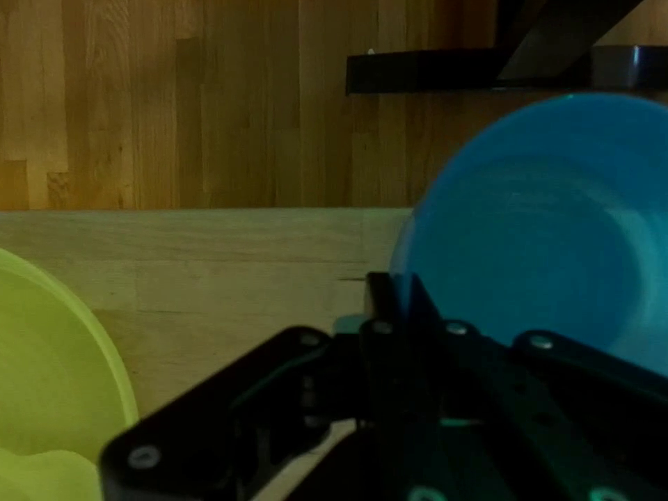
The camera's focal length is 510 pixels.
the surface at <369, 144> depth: 109.9 centimetres
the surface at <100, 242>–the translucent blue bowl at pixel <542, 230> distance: 18.3 centimetres
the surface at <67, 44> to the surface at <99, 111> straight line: 18.6 centimetres
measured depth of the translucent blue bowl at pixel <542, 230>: 19.3 centimetres
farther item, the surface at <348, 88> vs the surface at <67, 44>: the surface at <67, 44>
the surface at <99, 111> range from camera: 118.1 centimetres
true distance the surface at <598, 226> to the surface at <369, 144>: 93.5 centimetres
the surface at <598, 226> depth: 19.0 centimetres
